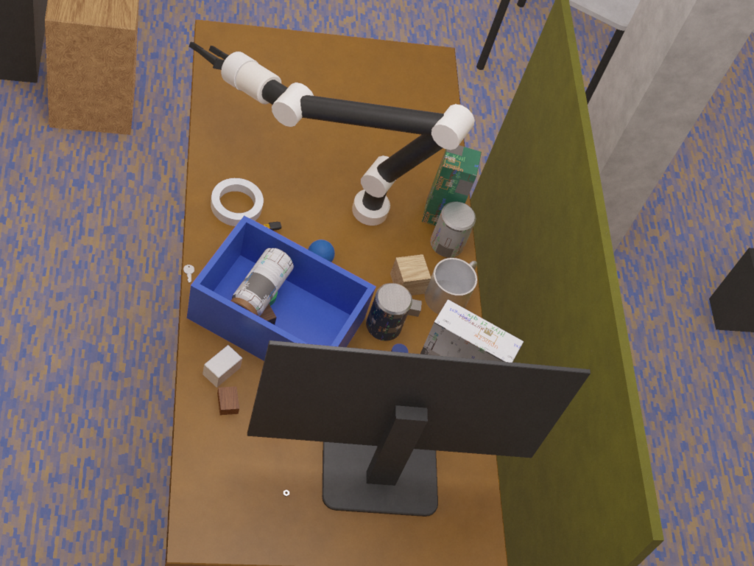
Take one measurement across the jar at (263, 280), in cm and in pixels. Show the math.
True size ~ 6.3 cm
Edge pixels: (250, 271), (277, 290)
Size in the image = sqrt((277 - 250)**2 + (290 - 271)**2) = 33 px
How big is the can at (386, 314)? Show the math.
True size ~ 12.2 cm
Edge pixels: (377, 338), (399, 284)
Size in the image = sqrt((399 - 377)**2 + (338 - 284)**2) = 58 px
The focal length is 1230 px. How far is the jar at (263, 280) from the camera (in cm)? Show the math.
Distance = focal length * true size / size in the image = 1230 * 6.3 / 33 = 234.8 cm
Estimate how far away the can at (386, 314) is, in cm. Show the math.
Distance = focal length * true size / size in the image = 1230 * 12.2 / 58 = 258.7 cm
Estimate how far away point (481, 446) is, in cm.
223.1
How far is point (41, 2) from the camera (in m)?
3.82
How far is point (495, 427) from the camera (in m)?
2.16
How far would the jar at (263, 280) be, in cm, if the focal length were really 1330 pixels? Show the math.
Distance = focal length * true size / size in the image = 1330 * 6.3 / 33 = 253.9 cm
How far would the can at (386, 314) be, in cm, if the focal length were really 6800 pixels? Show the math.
Distance = focal length * true size / size in the image = 6800 * 12.2 / 58 = 1430.3 cm
